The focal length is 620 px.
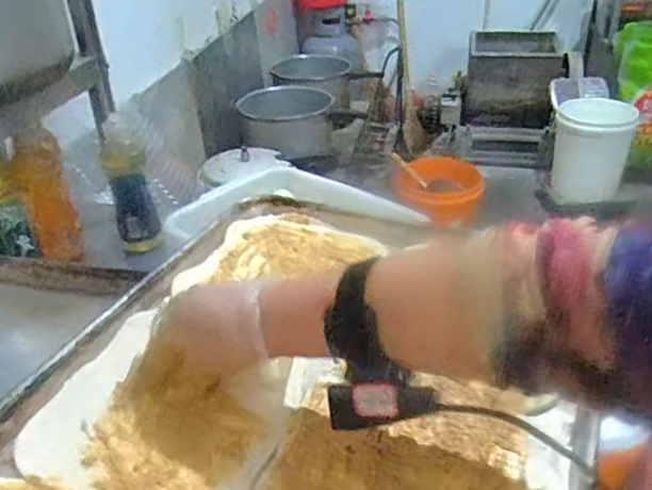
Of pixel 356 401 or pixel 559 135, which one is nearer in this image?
pixel 356 401

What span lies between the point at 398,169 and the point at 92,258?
143.5 centimetres

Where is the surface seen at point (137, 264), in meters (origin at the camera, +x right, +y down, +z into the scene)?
(-0.318, 0.033, 1.048)

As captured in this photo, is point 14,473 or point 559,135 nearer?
point 14,473

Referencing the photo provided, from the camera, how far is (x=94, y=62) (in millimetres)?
997

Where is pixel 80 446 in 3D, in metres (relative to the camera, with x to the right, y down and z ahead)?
(-0.177, 0.145, 0.446)

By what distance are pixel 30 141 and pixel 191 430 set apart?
675mm

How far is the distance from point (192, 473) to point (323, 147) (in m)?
1.993

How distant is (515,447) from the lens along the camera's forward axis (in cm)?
43.4

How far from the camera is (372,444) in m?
0.438

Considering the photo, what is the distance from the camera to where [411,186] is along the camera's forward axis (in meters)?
2.282

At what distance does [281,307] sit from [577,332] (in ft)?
0.612

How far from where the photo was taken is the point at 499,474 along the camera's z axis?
0.415 meters

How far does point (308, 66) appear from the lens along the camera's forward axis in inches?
100.96

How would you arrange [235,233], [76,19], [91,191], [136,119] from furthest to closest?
[91,191], [136,119], [76,19], [235,233]

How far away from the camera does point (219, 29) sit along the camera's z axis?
2299 mm

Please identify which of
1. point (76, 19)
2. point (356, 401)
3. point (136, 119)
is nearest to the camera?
point (356, 401)

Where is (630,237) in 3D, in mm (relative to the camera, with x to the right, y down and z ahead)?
(145, -4, 295)

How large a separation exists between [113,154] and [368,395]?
0.699 m

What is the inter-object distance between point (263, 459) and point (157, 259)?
2.231 feet

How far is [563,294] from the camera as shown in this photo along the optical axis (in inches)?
11.97

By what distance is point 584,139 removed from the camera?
8.434ft

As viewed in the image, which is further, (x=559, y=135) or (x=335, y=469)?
(x=559, y=135)
